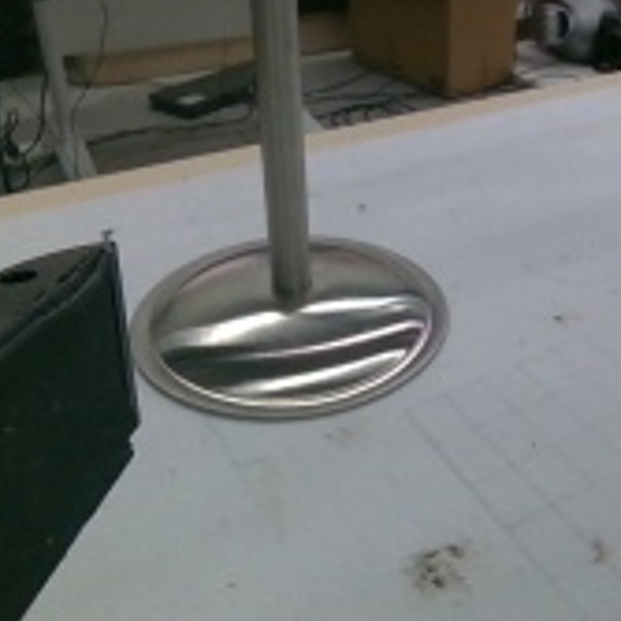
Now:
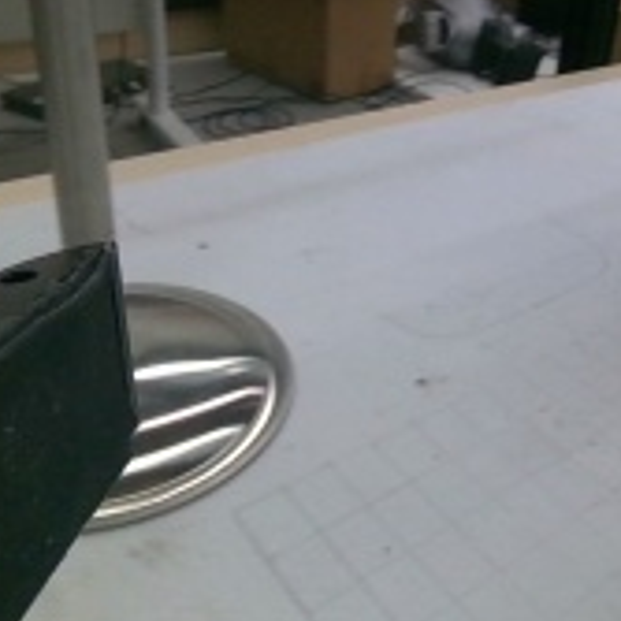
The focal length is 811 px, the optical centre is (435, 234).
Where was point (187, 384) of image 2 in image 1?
[358, 317]
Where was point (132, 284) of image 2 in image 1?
[311, 235]
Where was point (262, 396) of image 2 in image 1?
[420, 327]
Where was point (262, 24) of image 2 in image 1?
[386, 23]
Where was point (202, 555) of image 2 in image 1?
[382, 440]
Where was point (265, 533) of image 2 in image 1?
[432, 427]
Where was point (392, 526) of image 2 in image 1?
[537, 426]
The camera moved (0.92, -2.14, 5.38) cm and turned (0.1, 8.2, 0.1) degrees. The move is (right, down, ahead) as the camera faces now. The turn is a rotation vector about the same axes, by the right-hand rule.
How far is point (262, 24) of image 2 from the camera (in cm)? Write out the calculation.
In image 1: (386, 23)
Lens distortion: small
Corrected for the turn = (386, 23) rotated by (-0.1, -8.2, -0.1) degrees = (267, 21)
Parallax in x = 267 - 262 = 5 px, too small to triangulate
Estimated depth ≈ 251.6 cm
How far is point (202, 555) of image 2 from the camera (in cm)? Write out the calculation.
In image 1: (382, 440)
Lens distortion: small
Corrected for the turn = (382, 440) rotated by (-0.1, -8.2, -0.1) degrees = (264, 446)
Parallax in y = 446 - 555 = -109 px
Pixels from centre = 446 - 234 = 212 px
Depth = (focal length · move down - pixels from centre · move ahead) / parallax = (811 · (-2.14) - 212 · 5.38) / (-109) = (-1735.54 - 1140.56) / (-109) = -2876.1 / (-109) = 26.4 cm
